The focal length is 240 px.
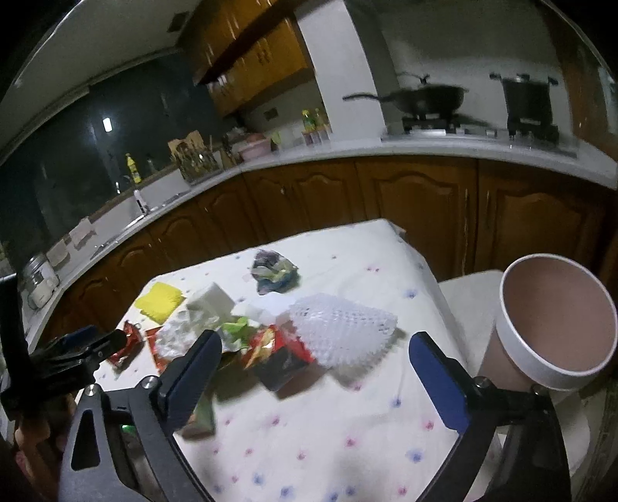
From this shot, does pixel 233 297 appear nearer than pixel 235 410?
No

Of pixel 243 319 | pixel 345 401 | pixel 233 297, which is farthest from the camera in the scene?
pixel 233 297

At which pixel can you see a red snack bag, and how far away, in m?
(278, 353), 0.207 m

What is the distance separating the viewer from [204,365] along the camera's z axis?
0.09m

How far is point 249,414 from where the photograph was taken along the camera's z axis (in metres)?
0.21

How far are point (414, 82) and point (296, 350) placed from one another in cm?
129.0

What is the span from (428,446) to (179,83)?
8.284 ft

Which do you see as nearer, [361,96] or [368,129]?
[361,96]

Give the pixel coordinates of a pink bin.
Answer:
(556, 324)

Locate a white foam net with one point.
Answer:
(342,330)

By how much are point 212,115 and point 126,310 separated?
5.693 feet

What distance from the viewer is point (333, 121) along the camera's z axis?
42.54 inches

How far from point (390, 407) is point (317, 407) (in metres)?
0.07

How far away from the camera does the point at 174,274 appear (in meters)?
0.56

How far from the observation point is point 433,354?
85 mm

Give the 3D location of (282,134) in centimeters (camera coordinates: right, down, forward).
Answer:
(-25.0, -102.9, 166.1)

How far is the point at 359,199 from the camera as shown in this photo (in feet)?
2.96

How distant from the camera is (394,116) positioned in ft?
2.97

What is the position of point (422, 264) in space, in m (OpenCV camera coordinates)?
(0.171, -0.001, 0.347)

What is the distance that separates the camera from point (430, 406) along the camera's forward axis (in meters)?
0.17
